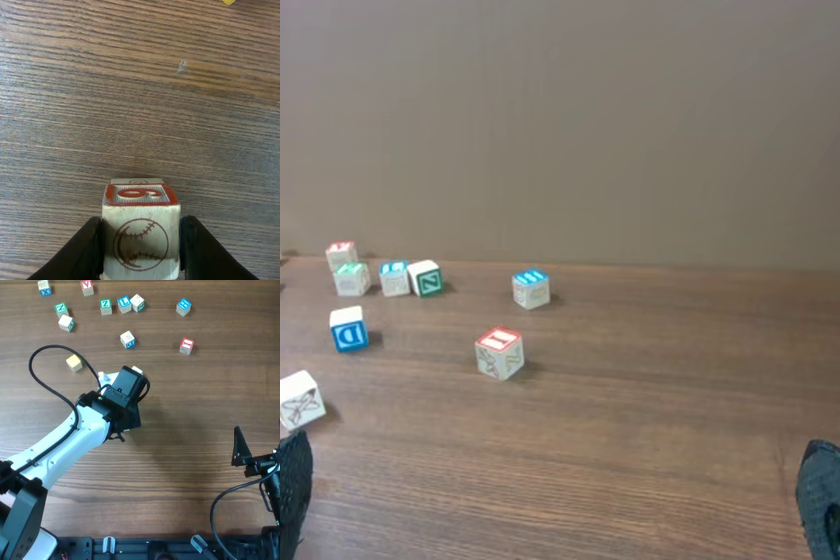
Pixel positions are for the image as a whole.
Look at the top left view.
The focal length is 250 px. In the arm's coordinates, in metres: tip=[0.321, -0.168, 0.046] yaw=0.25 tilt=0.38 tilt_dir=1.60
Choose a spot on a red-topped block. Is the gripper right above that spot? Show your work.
Red-topped block: at (140, 239)
Spot straight below the gripper: (141, 229)
Gap right in the image ≈ 0.000 m
Gap up in the image ≈ -0.002 m
Image right, in the arm's axes = (cos(yaw), sin(yaw)) = (cos(0.25), sin(0.25)) = (0.969, 0.247)
Image up, in the arm's axes = (-sin(yaw), cos(yaw)) = (-0.247, 0.969)
Move = gap right · image right + gap up · image up = 0.000 · (0.969, 0.247) + (-0.002) · (-0.247, 0.969) = (0.000, -0.002) m
Target = tip + move = (0.321, -0.168) + (0.000, -0.002) = (0.321, -0.170) m
Length of the move = √(0.000² + (-0.002)²) = 0.002 m
Lined up (within 0.02 m)? 0.002 < 0.02, so yes
